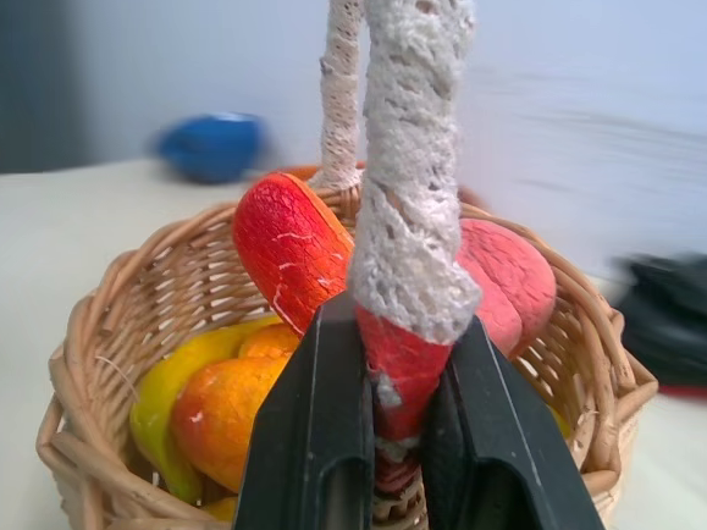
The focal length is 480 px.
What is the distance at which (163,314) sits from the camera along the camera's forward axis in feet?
0.754

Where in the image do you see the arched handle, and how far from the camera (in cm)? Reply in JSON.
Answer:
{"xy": [398, 156], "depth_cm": 6.2}

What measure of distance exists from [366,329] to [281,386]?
0.53 inches

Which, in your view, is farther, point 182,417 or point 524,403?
point 182,417

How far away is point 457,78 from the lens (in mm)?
62

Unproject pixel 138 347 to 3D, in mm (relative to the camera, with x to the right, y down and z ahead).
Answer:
(-96, 37, 213)

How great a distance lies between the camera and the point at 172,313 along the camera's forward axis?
0.771 feet

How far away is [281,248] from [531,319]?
8.6 centimetres

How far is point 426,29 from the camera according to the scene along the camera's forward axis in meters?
0.061

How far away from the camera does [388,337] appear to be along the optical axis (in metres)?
0.063

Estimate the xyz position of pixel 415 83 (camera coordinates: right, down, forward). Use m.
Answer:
(0.008, -0.023, 0.062)

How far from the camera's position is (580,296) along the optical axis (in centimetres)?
19.0

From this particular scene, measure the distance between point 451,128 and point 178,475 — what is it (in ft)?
0.585

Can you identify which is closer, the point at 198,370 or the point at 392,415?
the point at 392,415

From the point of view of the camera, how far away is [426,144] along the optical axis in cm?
6.2

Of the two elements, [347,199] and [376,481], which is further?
[347,199]

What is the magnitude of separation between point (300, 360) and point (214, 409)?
12.4cm

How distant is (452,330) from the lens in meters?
0.063
